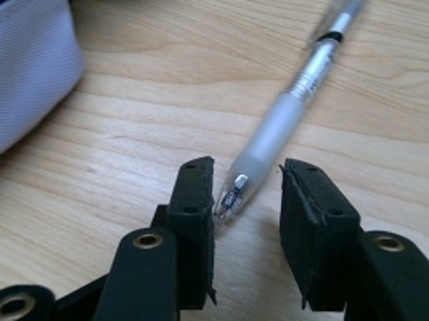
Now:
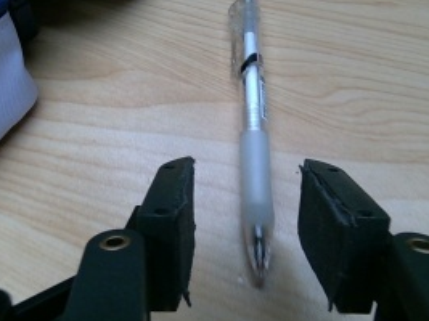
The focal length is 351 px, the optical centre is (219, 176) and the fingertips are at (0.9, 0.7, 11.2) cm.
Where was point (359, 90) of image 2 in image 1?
[426, 73]
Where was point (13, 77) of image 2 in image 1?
[64, 43]
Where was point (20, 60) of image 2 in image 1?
[69, 24]
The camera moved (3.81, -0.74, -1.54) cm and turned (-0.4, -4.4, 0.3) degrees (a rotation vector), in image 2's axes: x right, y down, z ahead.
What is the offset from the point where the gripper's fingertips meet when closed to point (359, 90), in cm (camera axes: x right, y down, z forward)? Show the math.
In image 1: (426, 73)
Lens distortion: small
Without the rotation = (426, 73) rotated by (0.4, 4.4, -0.3) degrees = (464, 64)
Parallax in x = 464 − 359 = 105 px
Pixels from centre = 464 − 219 = 245 px
Depth = (focal length × move right − pixels from centre × move ahead) / parallax = (351 × 3.81 − 245 × (-1.54)) / 105 = (1337.31 − (-377.3)) / 105 = 1714.61 / 105 = 16.3 cm
Right of the camera = (x − centre x) × depth / focal length = (359 − 219) × 16.3 / 351 = 6.5 cm
Down from the camera = (y − centre y) × depth / focal length = (90 − 176) × 16.3 / 351 = -4.0 cm
Offset = (right, down, depth) − fingertips = (6.5, -4.0, 16.3) − (0.9, 0.7, 11.2) = (5.6, -4.7, 5.1) cm
Between the fingers? no
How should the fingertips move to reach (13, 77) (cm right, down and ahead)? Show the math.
In image 1: (64, 43)
Lens distortion: small
Without the rotation = (64, 43) rotated by (0.4, 4.4, -0.3) degrees = (94, 45)
Parallax in x = 94 − 13 = 81 px
Pixels from centre = 94 − 219 = -125 px
Depth = (focal length × move right − pixels from centre × move ahead) / parallax = (351 × 3.81 − (-125) × (-1.54)) / 81 = (1337.31 − 192.5) / 81 = 1144.81 / 81 = 14.1 cm
Right of the camera = (x − centre x) × depth / focal length = (13 − 219) × 14.1 / 351 = -8.3 cm
Down from the camera = (y − centre y) × depth / focal length = (77 − 176) × 14.1 / 351 = -4.0 cm
Offset = (right, down, depth) − fingertips = (-8.3, -4.0, 14.1) − (0.9, 0.7, 11.2) = (-9.2, -4.7, 2.9) cm
Between the fingers? no
